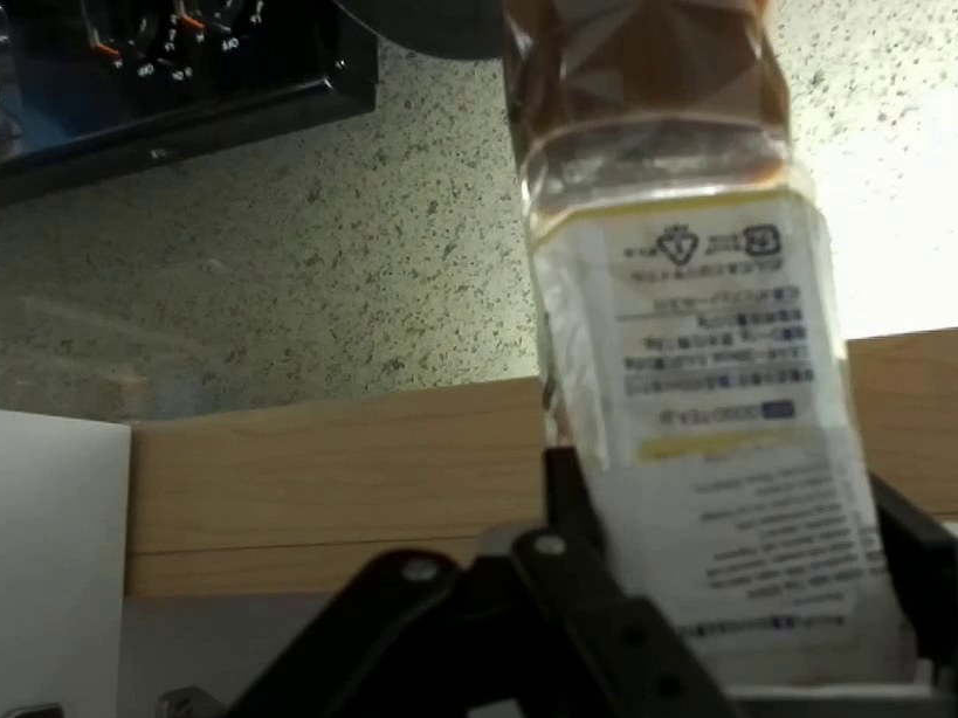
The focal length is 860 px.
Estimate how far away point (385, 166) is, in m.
0.657
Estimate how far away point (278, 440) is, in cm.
31.6
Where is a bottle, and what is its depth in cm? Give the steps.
Position in the image: (691, 349)
Edge pixels: (543, 371), (834, 313)
Span in the image = sqrt((834 - 543)^2 + (371 - 313)^2) = 297 px
Real span: about 5.0 cm
Distance = focal length * real span / span in the image = 860 * 5.0 / 297 = 14.5 cm
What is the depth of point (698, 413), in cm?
13.8
